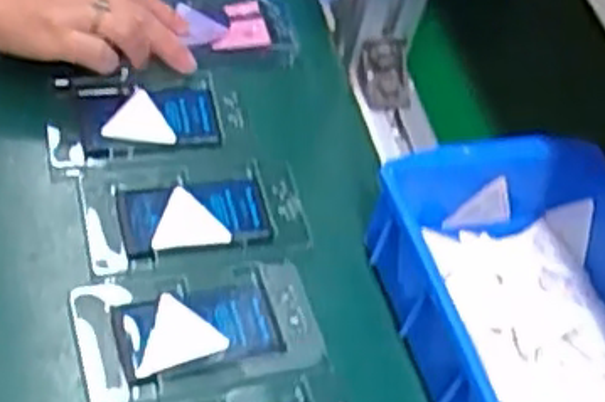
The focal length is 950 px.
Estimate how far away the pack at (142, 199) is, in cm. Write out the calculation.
Edges: (82, 226), (298, 192)
Real size ≈ 12.8 cm
Apparent size = √((298 − 82)² + (226 − 192)²) = 219 px
Distance = focal length × real size / apparent size = 950 × 12.8 / 219 = 55.5 cm
